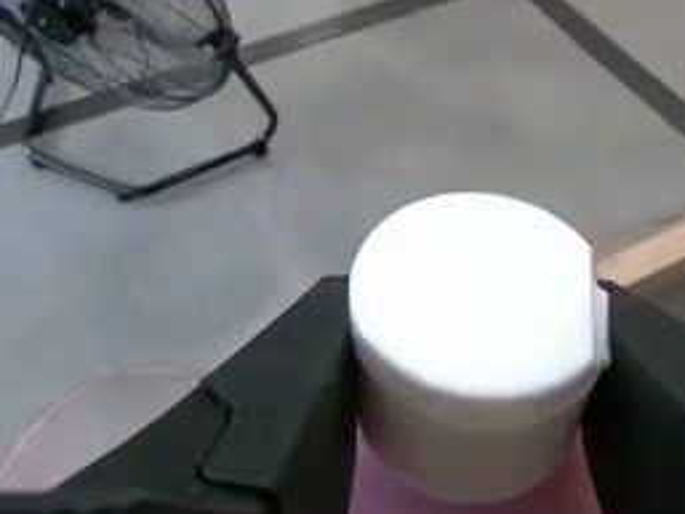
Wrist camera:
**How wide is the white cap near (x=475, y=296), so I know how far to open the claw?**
2.4 cm

